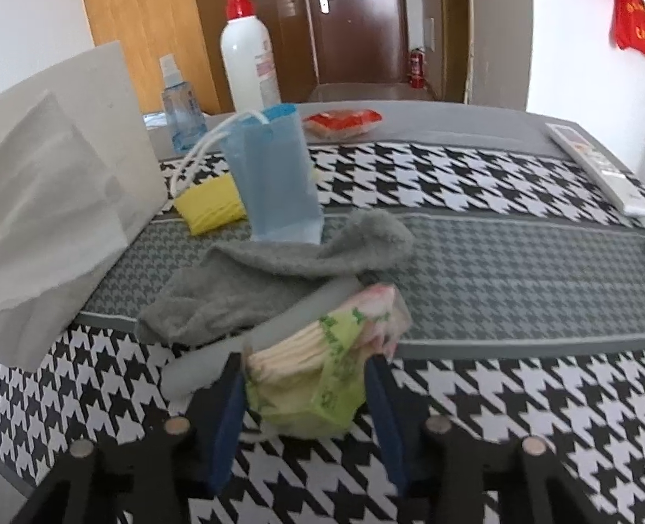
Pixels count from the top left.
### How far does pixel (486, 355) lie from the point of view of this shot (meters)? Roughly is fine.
Estimated at 0.15 m.

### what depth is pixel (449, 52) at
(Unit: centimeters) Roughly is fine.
I'd estimate 209 cm.

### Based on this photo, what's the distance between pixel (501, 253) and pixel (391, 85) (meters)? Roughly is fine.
3.68 m or so.

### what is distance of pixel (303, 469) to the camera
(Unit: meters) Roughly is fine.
Approximately 0.12 m.

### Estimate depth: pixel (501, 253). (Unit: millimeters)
The depth is 196 mm.

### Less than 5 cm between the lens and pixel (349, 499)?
no

